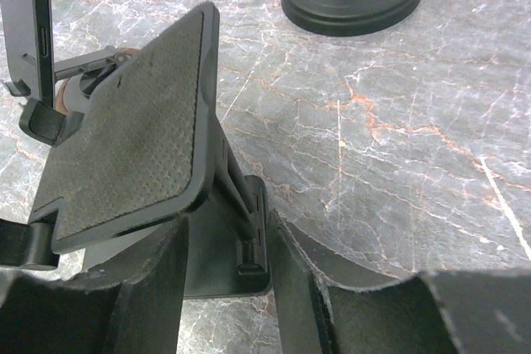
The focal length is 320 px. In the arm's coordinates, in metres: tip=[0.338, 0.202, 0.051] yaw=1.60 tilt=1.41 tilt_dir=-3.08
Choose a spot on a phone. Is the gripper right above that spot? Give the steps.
Phone: at (27, 18)
Where the gripper would land: (228, 213)
Gap right in the image ~ -0.117 m
Gap up in the image ~ 0.120 m
Image right, in the arm's axes = (cos(yaw), sin(yaw)) = (cos(1.60), sin(1.60)) = (-0.029, 1.000)
Image up, in the arm's axes = (-sin(yaw), cos(yaw)) = (-1.000, -0.029)
Move = gap right * image right + gap up * image up = -0.117 * (-0.029, 1.000) + 0.120 * (-1.000, -0.029) = (-0.117, -0.120) m
Target = tip + move = (0.338, 0.202) + (-0.117, -0.120) = (0.221, 0.082) m
Distance to move = sqrt((-0.117)**2 + (-0.120)**2) = 0.168 m
Lined up (within 0.02 m)? 0.168 >= 0.02, so no
